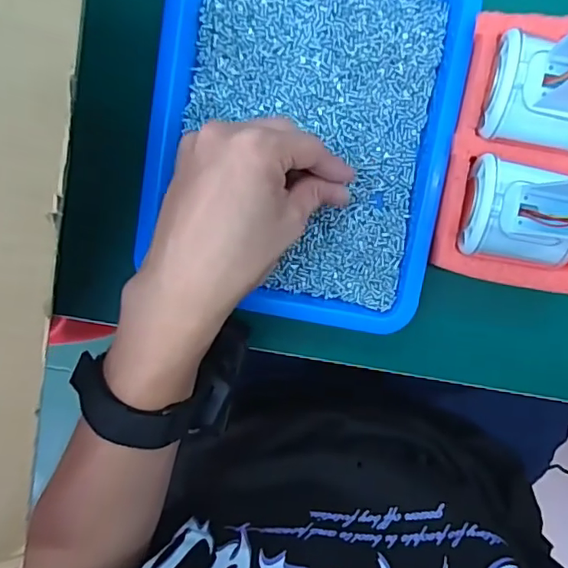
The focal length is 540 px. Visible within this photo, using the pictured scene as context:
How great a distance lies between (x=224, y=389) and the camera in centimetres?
31.6

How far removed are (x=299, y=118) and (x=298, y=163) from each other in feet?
0.248

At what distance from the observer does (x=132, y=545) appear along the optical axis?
31.2 centimetres

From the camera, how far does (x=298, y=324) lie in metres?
0.362

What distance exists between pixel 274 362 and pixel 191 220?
29.7cm

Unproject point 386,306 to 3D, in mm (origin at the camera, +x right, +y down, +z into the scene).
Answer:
(67, 14, 331)

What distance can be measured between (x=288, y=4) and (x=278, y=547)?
327mm

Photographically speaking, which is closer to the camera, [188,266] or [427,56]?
[188,266]

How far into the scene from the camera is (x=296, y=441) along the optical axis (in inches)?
16.64

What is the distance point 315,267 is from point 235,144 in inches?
4.32

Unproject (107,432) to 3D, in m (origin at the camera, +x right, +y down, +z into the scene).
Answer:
(-0.084, 0.073, 0.279)

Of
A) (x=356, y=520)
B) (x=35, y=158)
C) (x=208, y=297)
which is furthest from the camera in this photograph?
(x=356, y=520)

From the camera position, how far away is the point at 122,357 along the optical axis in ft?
0.907

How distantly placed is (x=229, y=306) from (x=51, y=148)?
99 mm

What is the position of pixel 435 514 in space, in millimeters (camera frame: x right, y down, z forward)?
(94, 140, 317)

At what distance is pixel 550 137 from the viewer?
0.877 feet

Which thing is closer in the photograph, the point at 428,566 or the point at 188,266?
the point at 188,266

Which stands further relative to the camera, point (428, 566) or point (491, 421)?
point (491, 421)

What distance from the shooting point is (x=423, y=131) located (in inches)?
12.67

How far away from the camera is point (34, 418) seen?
9.93 inches

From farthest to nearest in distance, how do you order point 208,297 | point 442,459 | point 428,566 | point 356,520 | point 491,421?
point 491,421
point 442,459
point 356,520
point 428,566
point 208,297

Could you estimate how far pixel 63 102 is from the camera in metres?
0.227

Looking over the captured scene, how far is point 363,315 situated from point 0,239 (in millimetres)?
195
